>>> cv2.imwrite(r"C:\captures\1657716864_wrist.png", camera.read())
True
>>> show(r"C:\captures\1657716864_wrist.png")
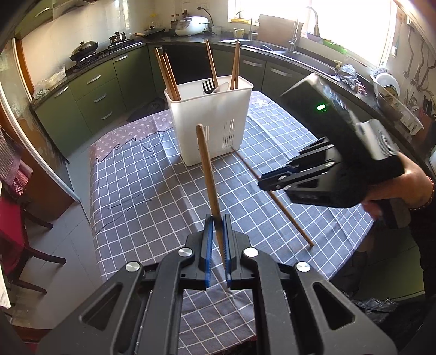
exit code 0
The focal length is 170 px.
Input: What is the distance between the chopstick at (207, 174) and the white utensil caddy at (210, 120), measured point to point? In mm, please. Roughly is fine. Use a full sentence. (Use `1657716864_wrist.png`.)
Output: The distance from the chopstick at (207, 174) to the white utensil caddy at (210, 120) is 167 mm.
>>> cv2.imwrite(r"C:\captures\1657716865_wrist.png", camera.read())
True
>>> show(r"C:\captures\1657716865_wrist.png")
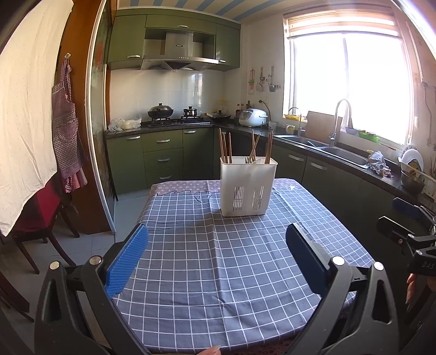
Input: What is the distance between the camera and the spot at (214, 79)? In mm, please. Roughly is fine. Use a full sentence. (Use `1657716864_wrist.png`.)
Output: From the look of it, the spot at (214, 79) is 267 mm from the camera.
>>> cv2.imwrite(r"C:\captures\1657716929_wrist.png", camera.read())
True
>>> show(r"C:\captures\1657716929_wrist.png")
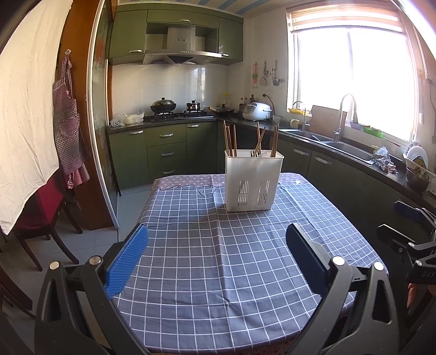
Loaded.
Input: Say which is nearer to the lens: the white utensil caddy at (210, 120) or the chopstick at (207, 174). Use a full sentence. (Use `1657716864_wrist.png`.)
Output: For the white utensil caddy at (210, 120) versus the chopstick at (207, 174), closer to the camera is the chopstick.
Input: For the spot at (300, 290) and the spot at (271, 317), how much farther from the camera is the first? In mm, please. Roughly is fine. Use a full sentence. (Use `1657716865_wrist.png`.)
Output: Relative to the spot at (271, 317), the spot at (300, 290) is further back by 42 mm.
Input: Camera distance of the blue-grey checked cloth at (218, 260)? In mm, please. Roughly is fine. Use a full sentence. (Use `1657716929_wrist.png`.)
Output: Along the camera's viewing axis, the blue-grey checked cloth at (218, 260) is 307 mm out.
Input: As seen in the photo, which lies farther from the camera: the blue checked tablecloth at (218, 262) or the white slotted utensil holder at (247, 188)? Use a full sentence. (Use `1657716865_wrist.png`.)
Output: For the blue checked tablecloth at (218, 262) versus the white slotted utensil holder at (247, 188), the deeper object is the white slotted utensil holder.
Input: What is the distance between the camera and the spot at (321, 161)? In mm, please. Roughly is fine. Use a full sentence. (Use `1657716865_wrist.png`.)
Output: The depth of the spot at (321, 161) is 882 mm.
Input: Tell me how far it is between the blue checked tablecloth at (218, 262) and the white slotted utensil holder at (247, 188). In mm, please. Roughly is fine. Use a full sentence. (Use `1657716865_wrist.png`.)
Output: In the real scene, the blue checked tablecloth at (218, 262) and the white slotted utensil holder at (247, 188) are separated by 200 mm, point to point.
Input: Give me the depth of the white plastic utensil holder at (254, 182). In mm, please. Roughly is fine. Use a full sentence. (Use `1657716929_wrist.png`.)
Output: From where the picture was taken, the white plastic utensil holder at (254, 182) is about 412 mm away.
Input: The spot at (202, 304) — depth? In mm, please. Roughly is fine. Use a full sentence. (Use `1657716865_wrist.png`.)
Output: The spot at (202, 304) appears at a camera distance of 226 mm.
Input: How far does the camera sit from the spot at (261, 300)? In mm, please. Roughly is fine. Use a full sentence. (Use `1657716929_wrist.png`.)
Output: The distance from the camera to the spot at (261, 300) is 221 mm.
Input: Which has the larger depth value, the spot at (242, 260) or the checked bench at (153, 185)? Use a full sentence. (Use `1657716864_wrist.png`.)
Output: Looking at the spot at (242, 260) and the checked bench at (153, 185), the one further back is the checked bench at (153, 185).
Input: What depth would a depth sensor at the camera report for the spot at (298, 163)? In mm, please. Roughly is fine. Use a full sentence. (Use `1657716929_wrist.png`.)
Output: In camera coordinates, the spot at (298, 163) has a depth of 1060 mm.
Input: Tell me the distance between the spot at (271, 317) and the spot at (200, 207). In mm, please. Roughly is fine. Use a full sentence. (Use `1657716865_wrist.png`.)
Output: Measured point to point, the spot at (271, 317) and the spot at (200, 207) are 367 mm apart.
